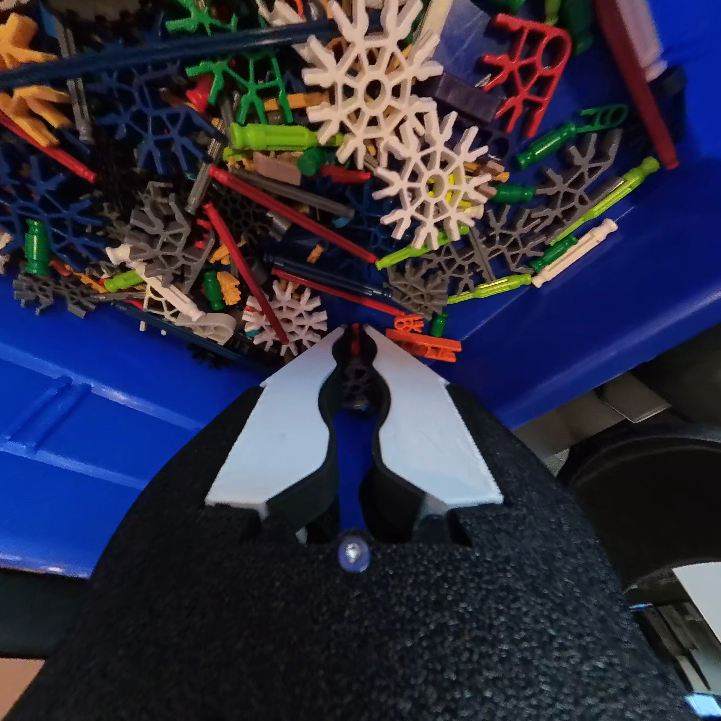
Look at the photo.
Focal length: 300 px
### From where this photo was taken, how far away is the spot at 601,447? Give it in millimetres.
about 115 millimeters

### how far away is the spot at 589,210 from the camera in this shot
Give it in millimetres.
about 112 millimeters

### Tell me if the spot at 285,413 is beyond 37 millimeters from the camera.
yep

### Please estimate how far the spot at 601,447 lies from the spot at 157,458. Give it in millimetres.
about 167 millimeters

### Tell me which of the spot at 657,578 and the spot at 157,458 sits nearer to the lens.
the spot at 157,458

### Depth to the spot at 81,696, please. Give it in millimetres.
about 38 millimeters

